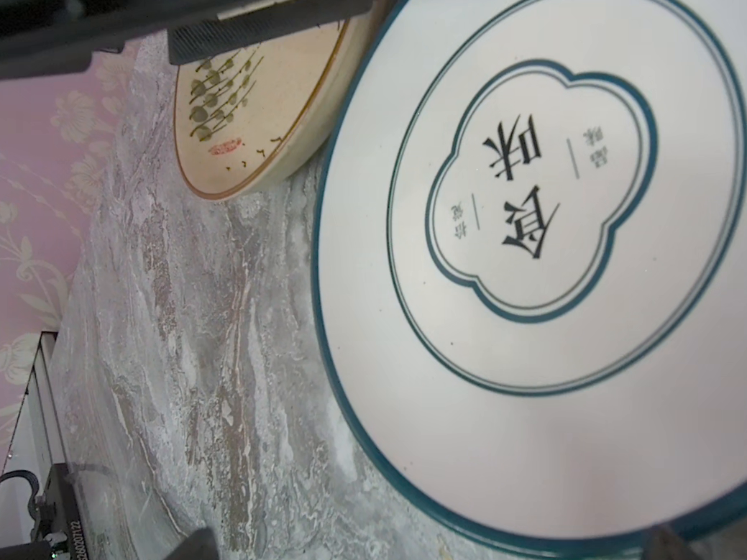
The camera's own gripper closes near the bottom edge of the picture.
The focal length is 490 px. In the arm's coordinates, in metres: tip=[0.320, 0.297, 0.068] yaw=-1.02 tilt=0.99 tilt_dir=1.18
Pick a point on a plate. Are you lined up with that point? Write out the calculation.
Plate: at (645, 206)
Where the gripper would land if lowered vertically: (520, 526)
Gap right in the picture ≈ 0.036 m
Gap up in the picture ≈ 0.073 m
Picture right, in the arm's axes = (cos(yaw), sin(yaw)) = (cos(-1.02), sin(-1.02)) = (0.523, -0.852)
Picture up, in the arm's axes = (-sin(yaw), cos(yaw)) = (0.852, 0.523)
Move = gap right * picture right + gap up * picture up = 0.036 * (0.523, -0.852) + 0.073 * (0.852, 0.523) = (0.081, 0.008) m
New position = tip + move = (0.320, 0.297) + (0.081, 0.008) = (0.401, 0.305) m
Distance to move = sqrt(0.081^2 + 0.008^2) = 0.081 m
Lined up (within 0.02 m)? 0.081 >= 0.02, so no
